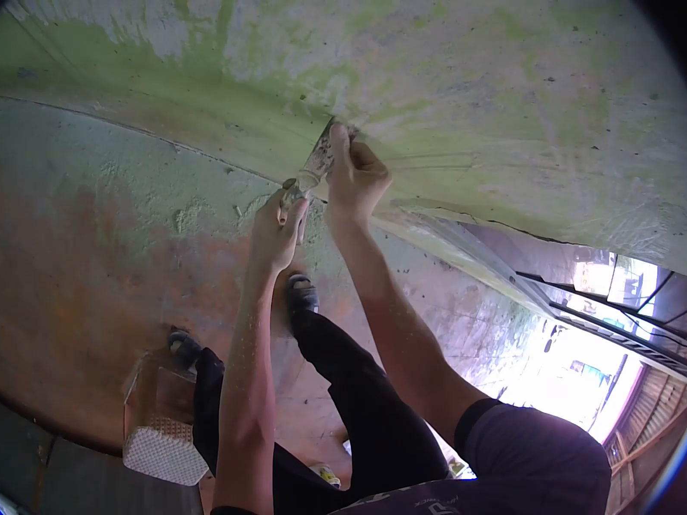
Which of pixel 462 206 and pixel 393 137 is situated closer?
pixel 393 137

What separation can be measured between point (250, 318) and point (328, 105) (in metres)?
0.275

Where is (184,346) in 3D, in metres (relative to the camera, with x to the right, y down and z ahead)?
(-0.540, 0.307, 0.749)

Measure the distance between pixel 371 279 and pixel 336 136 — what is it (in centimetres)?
17.4

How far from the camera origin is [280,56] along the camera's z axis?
0.569ft

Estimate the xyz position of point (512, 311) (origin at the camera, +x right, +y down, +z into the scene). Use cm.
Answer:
(155.8, 48.7, 202.1)

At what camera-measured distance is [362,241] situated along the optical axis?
0.307 m

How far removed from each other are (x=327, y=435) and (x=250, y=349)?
4.144ft

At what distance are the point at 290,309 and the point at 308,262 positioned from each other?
0.603ft

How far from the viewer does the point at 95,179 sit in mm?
525

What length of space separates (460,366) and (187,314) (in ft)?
6.039

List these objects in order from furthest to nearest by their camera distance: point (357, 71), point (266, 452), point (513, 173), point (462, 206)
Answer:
point (462, 206) > point (266, 452) > point (513, 173) > point (357, 71)

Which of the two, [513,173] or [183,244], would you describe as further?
[183,244]

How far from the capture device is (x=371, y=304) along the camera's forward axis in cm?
33.5

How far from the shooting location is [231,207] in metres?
0.781

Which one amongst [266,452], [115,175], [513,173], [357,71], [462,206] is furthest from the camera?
[115,175]

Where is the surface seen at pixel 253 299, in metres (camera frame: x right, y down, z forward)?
(-0.118, 0.055, 0.328)

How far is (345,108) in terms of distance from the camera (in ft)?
0.803

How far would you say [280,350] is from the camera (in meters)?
0.973

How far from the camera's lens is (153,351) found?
27.66 inches

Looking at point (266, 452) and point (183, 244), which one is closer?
point (266, 452)

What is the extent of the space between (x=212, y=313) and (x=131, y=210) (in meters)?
0.452

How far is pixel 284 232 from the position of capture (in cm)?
35.3
